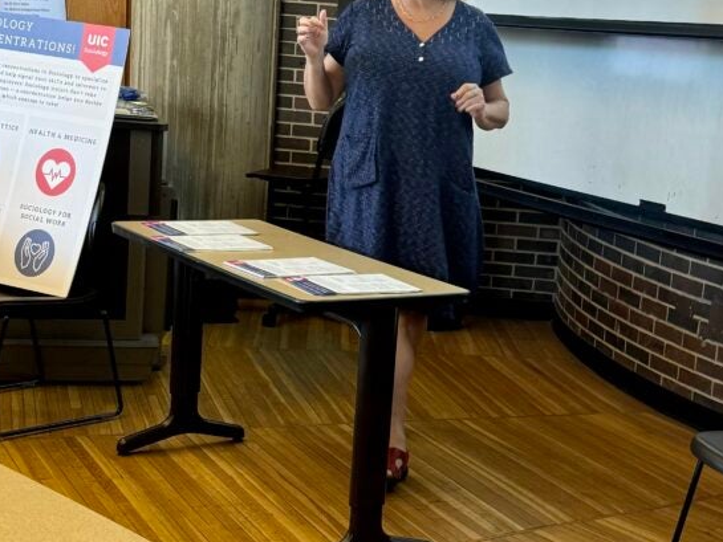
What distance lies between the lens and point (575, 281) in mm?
5513

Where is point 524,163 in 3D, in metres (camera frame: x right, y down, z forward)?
(0.66, -0.43, 5.10)

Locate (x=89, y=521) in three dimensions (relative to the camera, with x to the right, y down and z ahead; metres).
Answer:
(-0.34, 0.32, 1.64)

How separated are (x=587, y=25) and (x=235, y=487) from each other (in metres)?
2.14

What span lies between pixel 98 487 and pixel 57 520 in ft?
6.71

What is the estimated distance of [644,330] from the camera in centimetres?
483

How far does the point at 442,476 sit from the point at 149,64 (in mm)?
2724

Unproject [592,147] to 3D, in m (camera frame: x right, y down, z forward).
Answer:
(0.85, -0.46, 4.66)

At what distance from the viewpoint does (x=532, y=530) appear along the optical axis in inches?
138

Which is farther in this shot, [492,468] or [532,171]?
[532,171]

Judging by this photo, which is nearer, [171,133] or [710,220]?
[710,220]

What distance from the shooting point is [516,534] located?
348cm

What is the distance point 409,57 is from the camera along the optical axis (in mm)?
3615

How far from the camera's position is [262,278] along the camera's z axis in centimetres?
307

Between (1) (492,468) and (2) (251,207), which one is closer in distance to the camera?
(1) (492,468)

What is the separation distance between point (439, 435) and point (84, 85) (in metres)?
1.64

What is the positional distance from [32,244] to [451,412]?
5.20 ft

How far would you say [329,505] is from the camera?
359 centimetres

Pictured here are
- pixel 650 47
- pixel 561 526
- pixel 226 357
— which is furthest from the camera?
pixel 226 357

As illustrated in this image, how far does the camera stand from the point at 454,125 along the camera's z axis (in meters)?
3.66

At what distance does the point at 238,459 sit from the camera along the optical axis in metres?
3.94

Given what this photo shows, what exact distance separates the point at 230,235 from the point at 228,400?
101 centimetres

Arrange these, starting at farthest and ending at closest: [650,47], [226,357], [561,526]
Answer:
[226,357], [650,47], [561,526]
